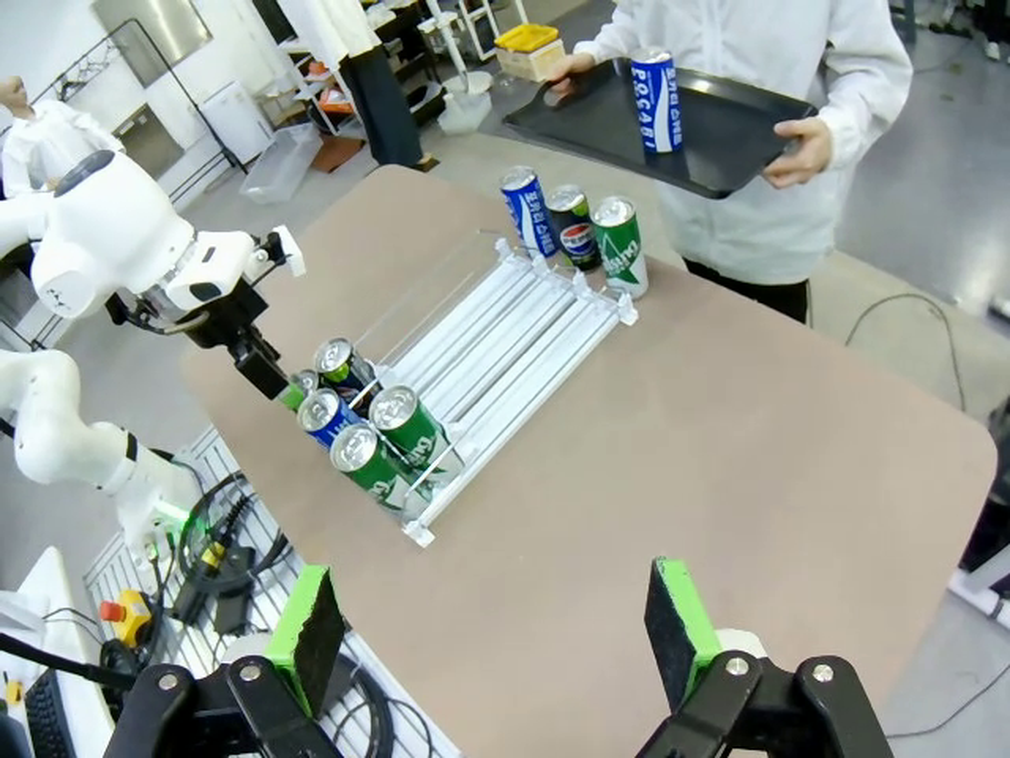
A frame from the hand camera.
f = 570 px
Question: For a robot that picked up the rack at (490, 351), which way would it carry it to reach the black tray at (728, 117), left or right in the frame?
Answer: Right.

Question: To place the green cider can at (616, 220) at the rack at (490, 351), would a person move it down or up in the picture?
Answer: Down.

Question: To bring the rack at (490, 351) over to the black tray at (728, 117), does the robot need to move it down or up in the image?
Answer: Up.

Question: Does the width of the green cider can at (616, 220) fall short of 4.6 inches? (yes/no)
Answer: Yes.

